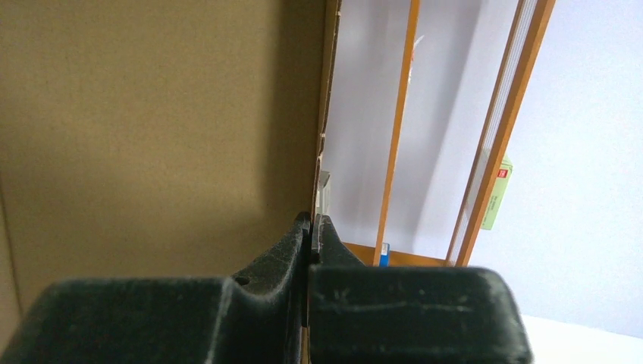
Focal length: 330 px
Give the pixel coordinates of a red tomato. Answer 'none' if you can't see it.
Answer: none
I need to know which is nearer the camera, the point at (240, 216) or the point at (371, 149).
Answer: the point at (240, 216)
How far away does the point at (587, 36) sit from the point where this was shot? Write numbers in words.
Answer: forty-four centimetres
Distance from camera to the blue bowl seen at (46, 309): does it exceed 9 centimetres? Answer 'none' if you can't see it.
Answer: none
